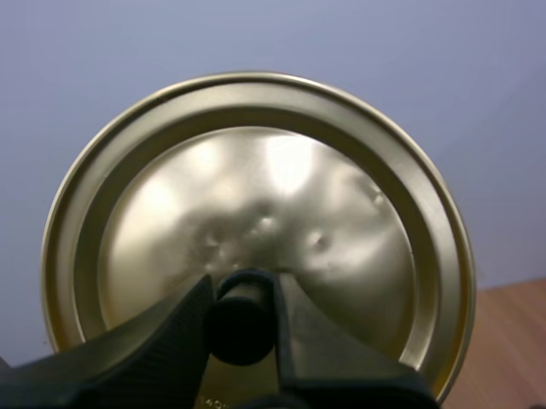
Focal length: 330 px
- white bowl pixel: White bowl not visible.
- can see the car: False.
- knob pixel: column 243, row 315
